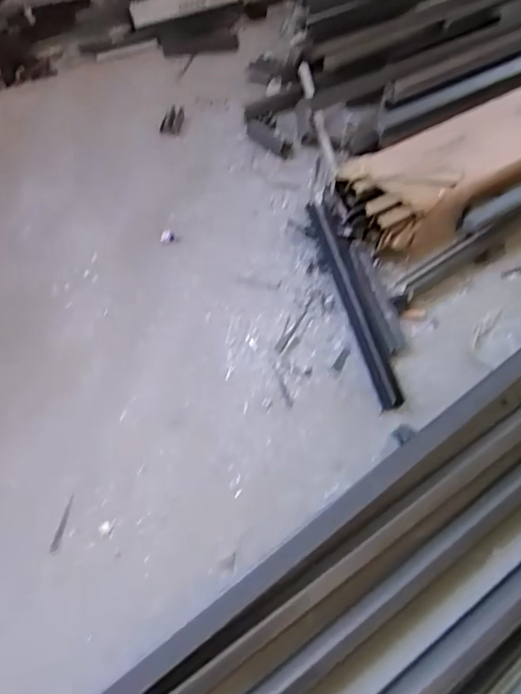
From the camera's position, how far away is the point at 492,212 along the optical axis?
0.722 m

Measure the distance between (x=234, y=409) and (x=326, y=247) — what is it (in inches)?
11.36

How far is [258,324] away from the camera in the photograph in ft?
2.341

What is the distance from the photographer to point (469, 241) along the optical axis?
73.4 centimetres

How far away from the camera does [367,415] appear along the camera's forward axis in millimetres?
645

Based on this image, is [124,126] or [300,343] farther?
[124,126]

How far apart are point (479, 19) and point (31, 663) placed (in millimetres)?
1220

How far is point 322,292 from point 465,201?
25.9 centimetres

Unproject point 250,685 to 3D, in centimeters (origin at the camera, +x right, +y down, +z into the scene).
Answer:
(-1.0, 34.5, 51.5)

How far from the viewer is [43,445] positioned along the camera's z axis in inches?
25.87

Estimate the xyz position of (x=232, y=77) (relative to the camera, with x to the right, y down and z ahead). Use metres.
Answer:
(-0.055, -0.523, 0.949)

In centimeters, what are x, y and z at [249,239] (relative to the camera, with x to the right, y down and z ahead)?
(-1.8, -17.0, 78.0)

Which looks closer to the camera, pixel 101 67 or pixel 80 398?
pixel 80 398

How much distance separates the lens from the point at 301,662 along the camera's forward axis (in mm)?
520

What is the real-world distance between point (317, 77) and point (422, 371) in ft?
1.928

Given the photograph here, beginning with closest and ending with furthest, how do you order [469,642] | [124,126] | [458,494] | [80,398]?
[469,642]
[458,494]
[80,398]
[124,126]

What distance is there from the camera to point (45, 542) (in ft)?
1.953

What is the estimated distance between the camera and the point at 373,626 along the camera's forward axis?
52.4 cm

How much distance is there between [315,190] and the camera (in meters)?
0.824

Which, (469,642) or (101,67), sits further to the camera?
(101,67)

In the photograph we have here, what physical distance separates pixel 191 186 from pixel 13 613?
65.4cm

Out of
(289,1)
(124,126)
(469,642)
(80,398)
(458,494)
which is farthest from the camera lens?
(289,1)

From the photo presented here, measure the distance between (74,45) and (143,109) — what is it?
23.5cm
